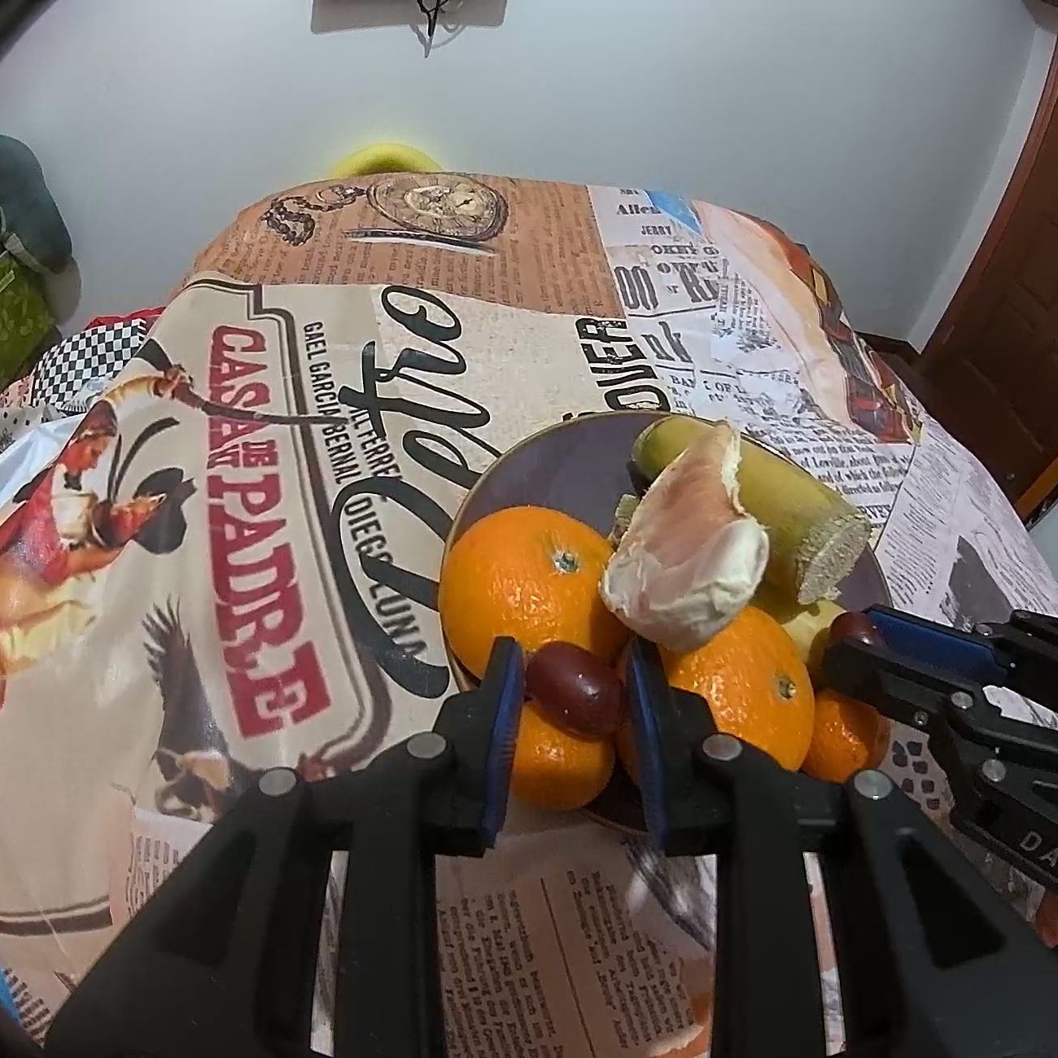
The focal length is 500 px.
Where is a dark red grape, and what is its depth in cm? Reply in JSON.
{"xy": [576, 688], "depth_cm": 11.8}
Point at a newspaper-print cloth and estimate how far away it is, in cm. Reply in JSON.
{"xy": [197, 503], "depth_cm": 16.9}
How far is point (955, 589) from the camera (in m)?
0.24
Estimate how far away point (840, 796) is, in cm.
6.4
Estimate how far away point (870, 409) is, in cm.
34.1
